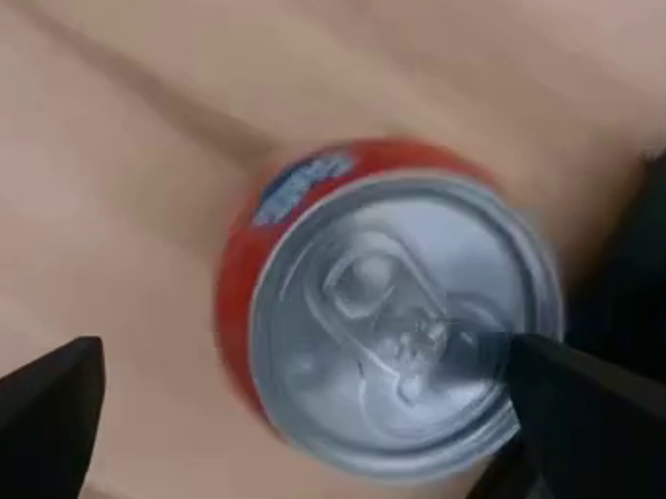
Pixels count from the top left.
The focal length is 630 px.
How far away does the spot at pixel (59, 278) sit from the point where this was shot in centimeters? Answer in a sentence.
Seen from the camera, the spot at pixel (59, 278) lies at a depth of 21 cm.
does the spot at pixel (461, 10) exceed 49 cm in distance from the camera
no
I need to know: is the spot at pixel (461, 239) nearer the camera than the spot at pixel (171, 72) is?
yes
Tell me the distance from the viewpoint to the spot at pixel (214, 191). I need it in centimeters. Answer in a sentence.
The distance from the camera to the spot at pixel (214, 191) is 21 cm.
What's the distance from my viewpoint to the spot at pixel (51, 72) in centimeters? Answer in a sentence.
The spot at pixel (51, 72) lies at roughly 20 cm from the camera.
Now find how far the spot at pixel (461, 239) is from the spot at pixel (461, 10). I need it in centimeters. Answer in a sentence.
The 3D distance between the spot at pixel (461, 10) and the spot at pixel (461, 239) comes to 14 cm.
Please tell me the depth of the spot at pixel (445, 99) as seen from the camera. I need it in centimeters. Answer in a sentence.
The range from the camera to the spot at pixel (445, 99) is 22 cm.
